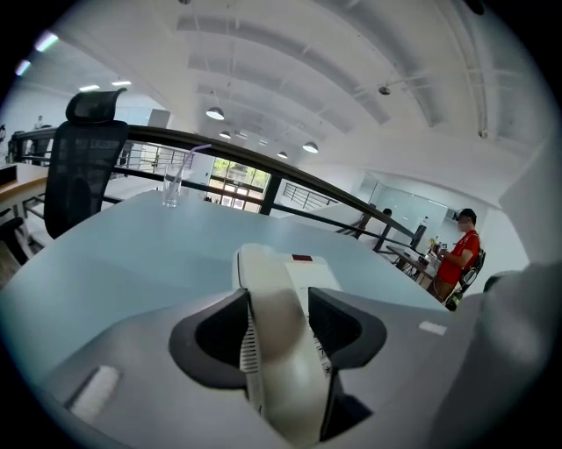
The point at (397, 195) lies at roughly 3.68 m from the camera.
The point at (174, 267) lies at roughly 0.18 m from the camera.
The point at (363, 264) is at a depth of 0.48 m.
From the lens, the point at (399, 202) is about 3.58 m away.
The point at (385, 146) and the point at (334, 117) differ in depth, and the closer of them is the point at (385, 146).
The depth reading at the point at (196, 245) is 0.26 m.
